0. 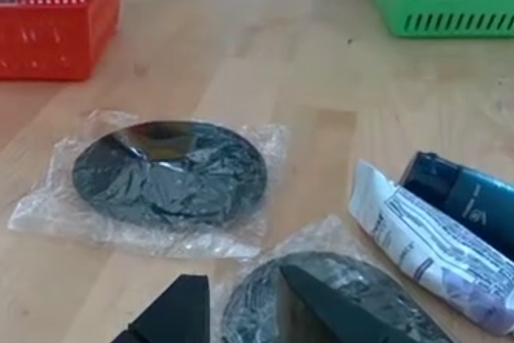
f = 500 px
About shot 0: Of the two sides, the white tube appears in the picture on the right.
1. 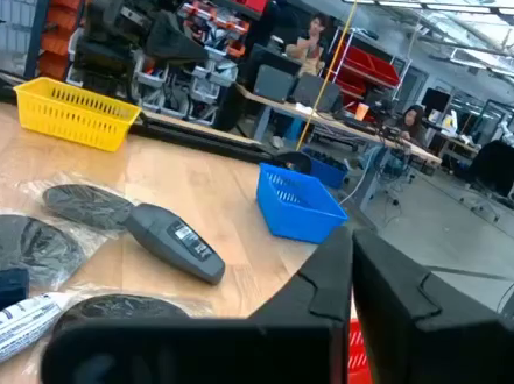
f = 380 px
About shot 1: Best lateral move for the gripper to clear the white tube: right.
